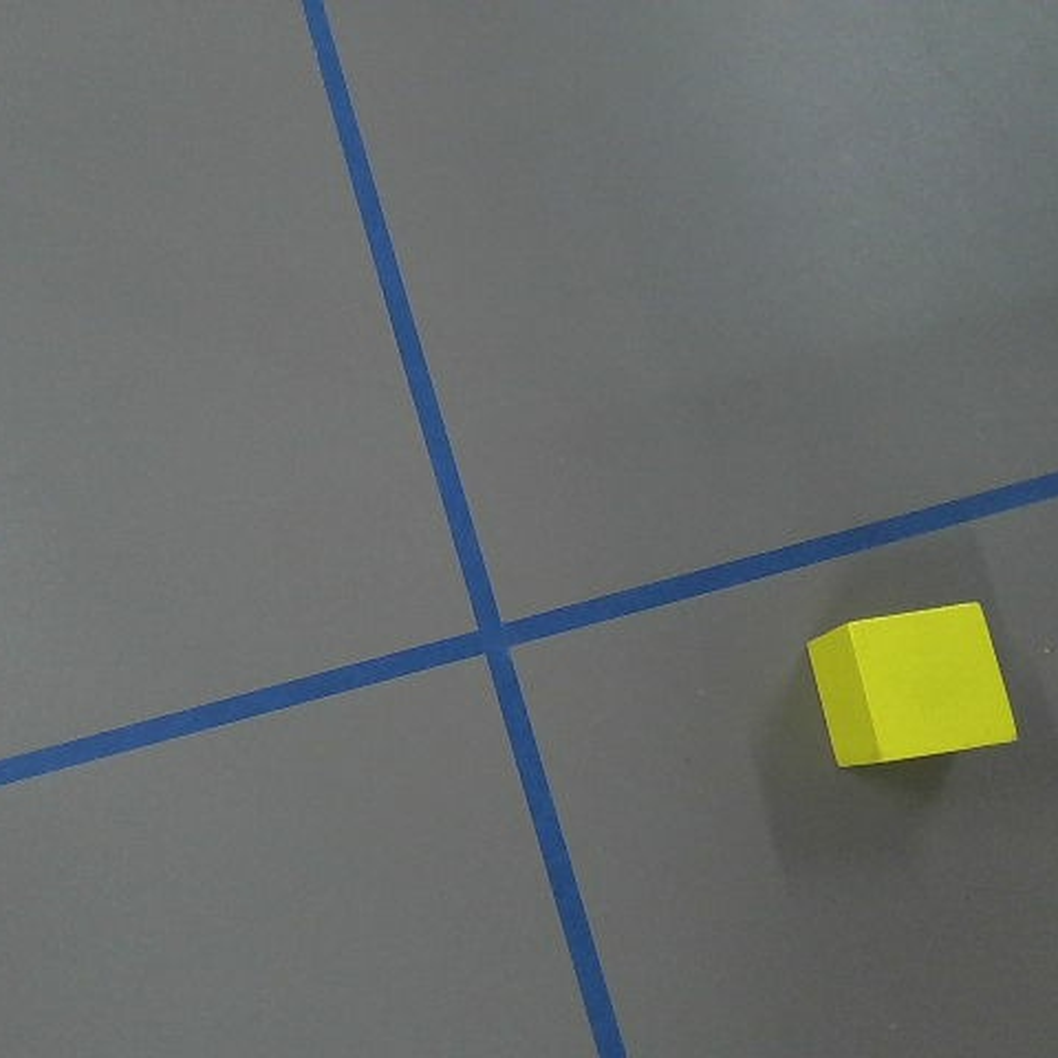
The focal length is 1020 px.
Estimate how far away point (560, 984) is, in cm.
39.5
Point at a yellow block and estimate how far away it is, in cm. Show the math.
Position in the image: (907, 682)
Edge pixels: (900, 616), (923, 755)
Apparent size = √((923 - 900)² + (755 - 616)²) = 141 px
True size ≈ 5.0 cm
Depth = focal length × true size / apparent size = 1020 × 5.0 / 141 = 36.2 cm
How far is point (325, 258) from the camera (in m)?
0.470
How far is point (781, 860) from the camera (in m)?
0.402
